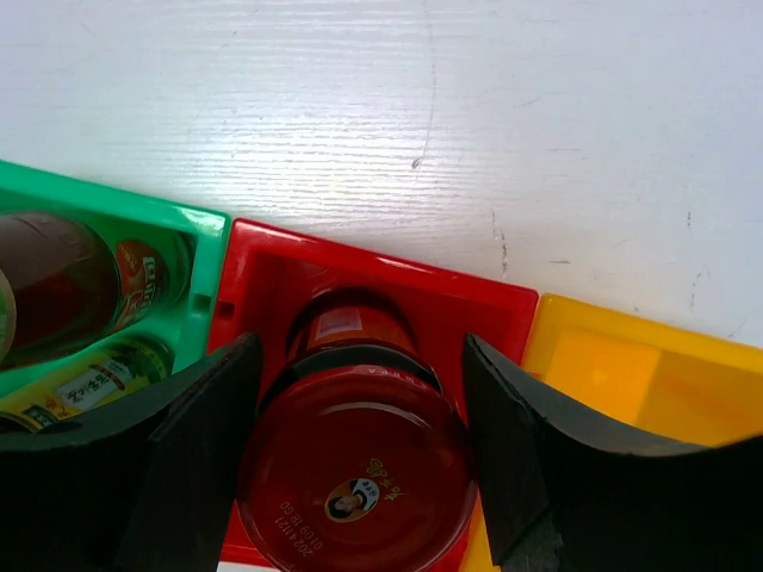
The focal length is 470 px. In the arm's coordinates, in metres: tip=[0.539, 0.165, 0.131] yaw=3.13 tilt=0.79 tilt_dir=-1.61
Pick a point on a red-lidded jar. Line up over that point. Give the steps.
Red-lidded jar: pixel (359, 476)
Going straight down, the gripper lands at: (361, 345)
Offset right in the image: about -0.001 m
Offset up in the image: about -0.025 m
Image right, in the arm's axes = (cos(yaw), sin(yaw)) = (cos(3.13), sin(3.13)) = (-1.000, 0.012)
Image up, in the arm's axes = (-sin(yaw), cos(yaw)) = (-0.012, -1.000)
Move = offset right * image right + offset up * image up = -0.001 * (-1.000, 0.012) + (-0.025) * (-0.012, -1.000) = (0.001, 0.025) m
Goal = tip + move = (0.539, 0.165) + (0.001, 0.025) = (0.540, 0.190) m
Length of the move = sqrt(0.001^2 + 0.025^2) = 0.025 m
Already lined up (within 0.02 m)? 0.025 >= 0.02, so no
